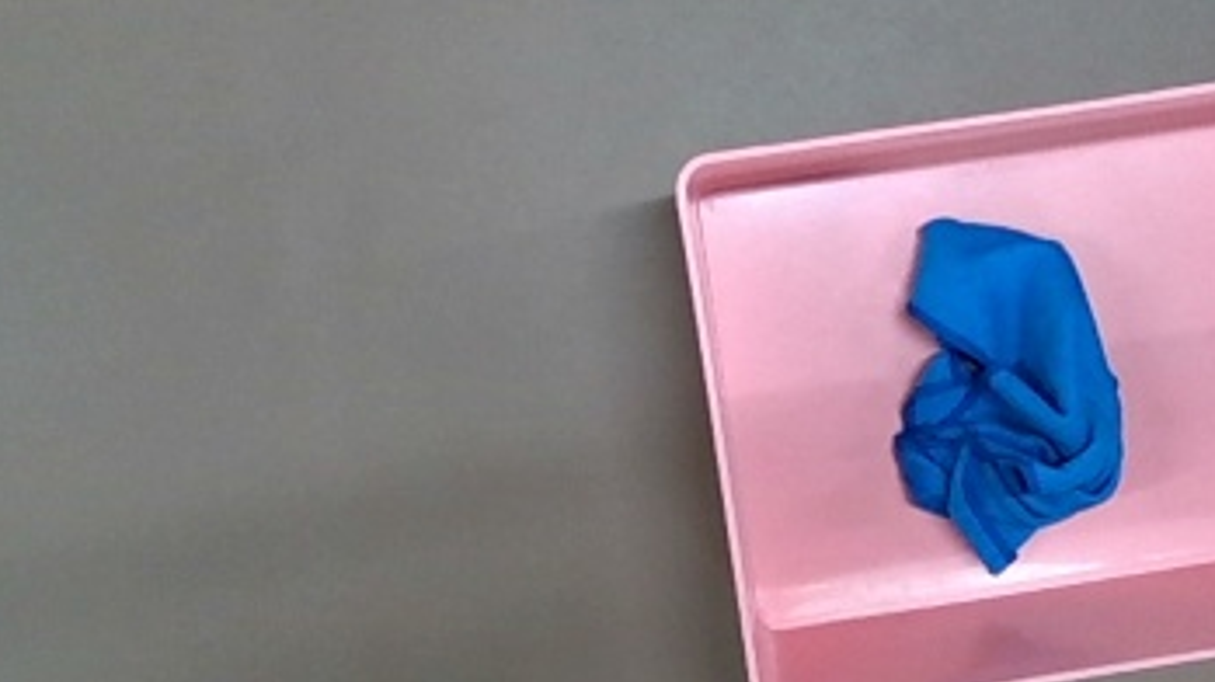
Query: Along the viewing direction, how far away is the pink bin at 757,457, in millimetres?
Result: 651 mm.
Query: Could you tell me how far apart the pink bin at 757,457 and the cloth at 1007,394 really are, in millimetres?
Result: 124 mm.
Query: Measure longest side of the cloth at 1007,394. Answer in millimetres.
Result: 158 mm.
